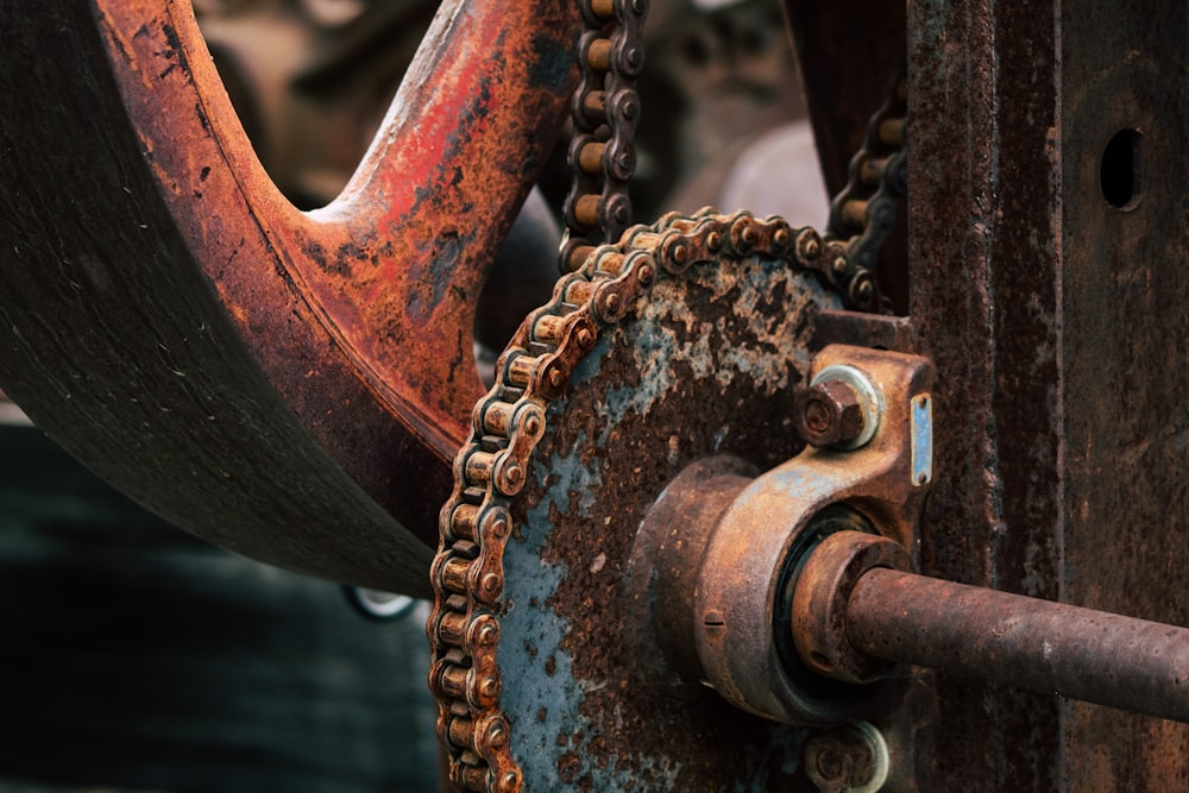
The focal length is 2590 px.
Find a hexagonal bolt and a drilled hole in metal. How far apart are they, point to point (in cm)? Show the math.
Hexagonal bolt: pixel (830, 414), depth ≈ 78.9 cm
Drilled hole in metal: pixel (1121, 170), depth ≈ 80.9 cm
Offset in the image plane ≈ 12.0 cm
Depth offset = 80.9 - 78.9 = 2.0 cm
Total distance = √(offset in the image plane² + depth offset²) = √(12.0² + 2.0²) = 12.2 cm
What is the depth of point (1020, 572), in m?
0.791
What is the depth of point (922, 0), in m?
0.789
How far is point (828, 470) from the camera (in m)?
0.793
